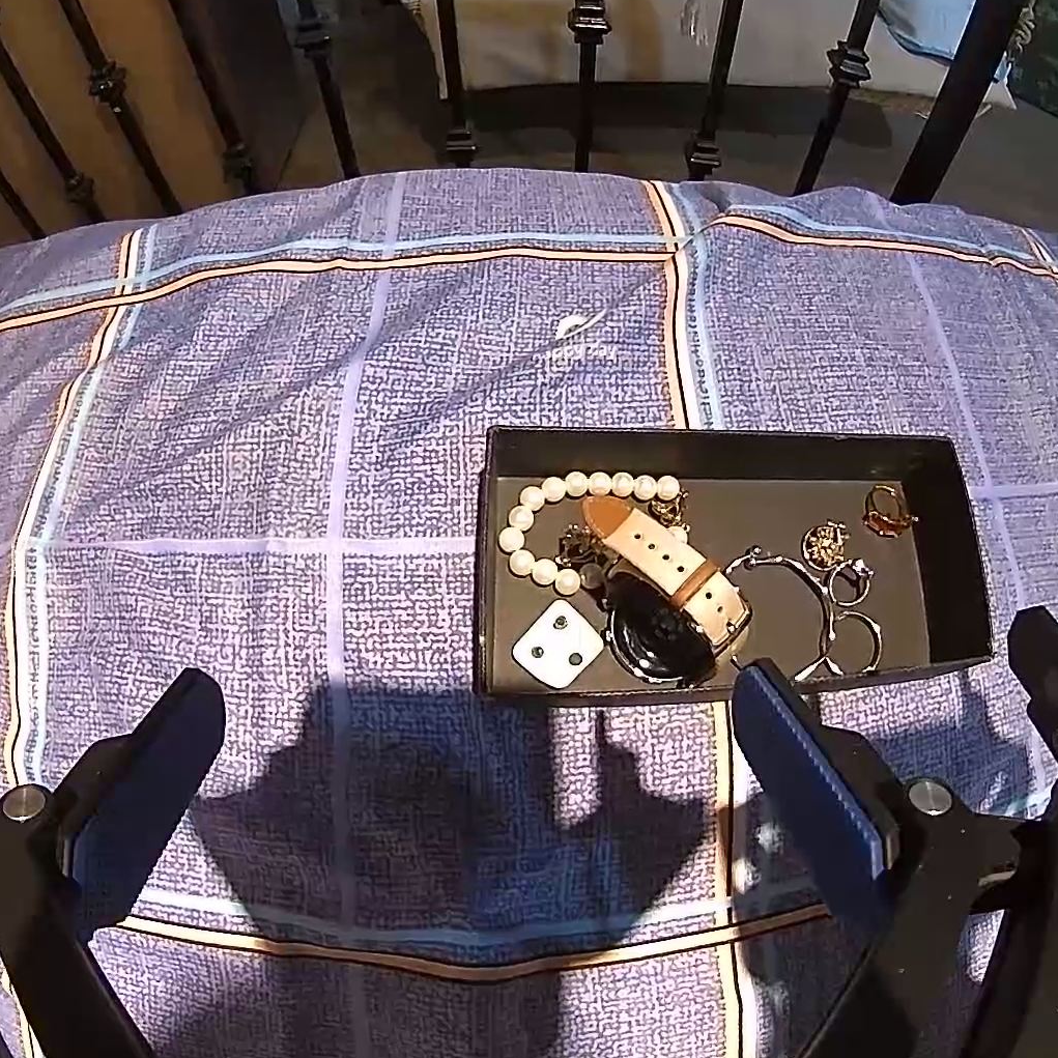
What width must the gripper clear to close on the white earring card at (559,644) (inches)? around 1.1 in
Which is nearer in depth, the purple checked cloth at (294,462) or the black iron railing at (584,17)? the purple checked cloth
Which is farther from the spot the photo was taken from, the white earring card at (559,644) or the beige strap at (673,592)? the white earring card
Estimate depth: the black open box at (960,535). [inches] around 8.2 in
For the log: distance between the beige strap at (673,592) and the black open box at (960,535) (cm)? around 14.5 cm
